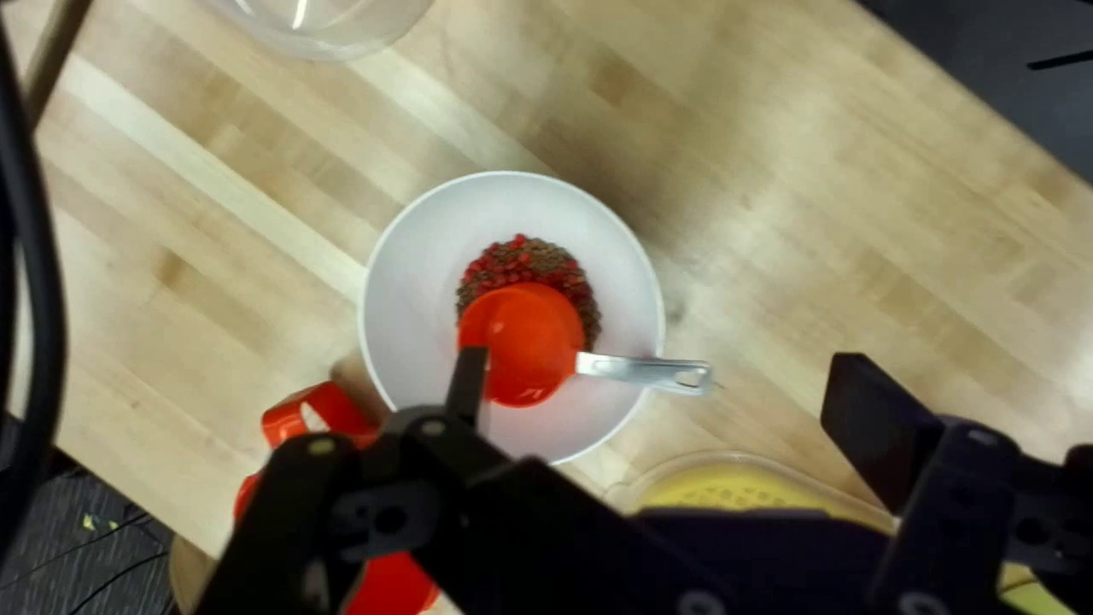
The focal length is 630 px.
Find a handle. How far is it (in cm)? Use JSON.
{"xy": [649, 372], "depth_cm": 34.4}
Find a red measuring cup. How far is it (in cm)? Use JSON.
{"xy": [529, 336], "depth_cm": 37.6}
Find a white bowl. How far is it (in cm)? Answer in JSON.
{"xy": [414, 265], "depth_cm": 37.8}
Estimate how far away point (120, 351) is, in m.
0.479
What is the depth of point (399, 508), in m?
0.111
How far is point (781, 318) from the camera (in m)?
0.408
